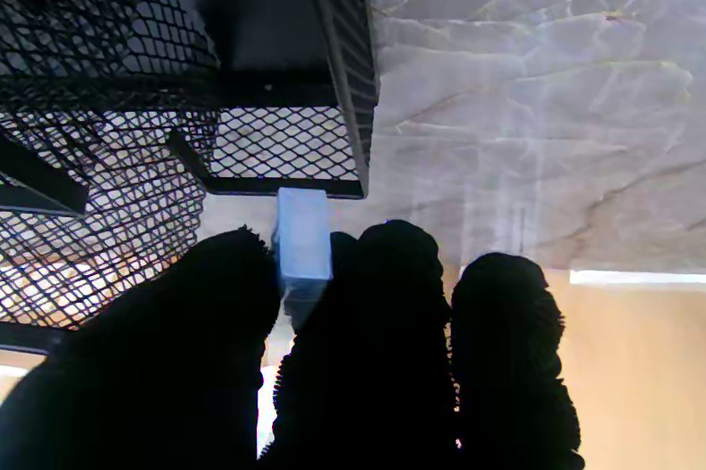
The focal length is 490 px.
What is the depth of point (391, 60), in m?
0.147
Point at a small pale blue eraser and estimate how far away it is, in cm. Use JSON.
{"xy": [303, 233], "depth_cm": 9.7}
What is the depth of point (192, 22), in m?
0.138
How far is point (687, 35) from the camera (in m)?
0.123
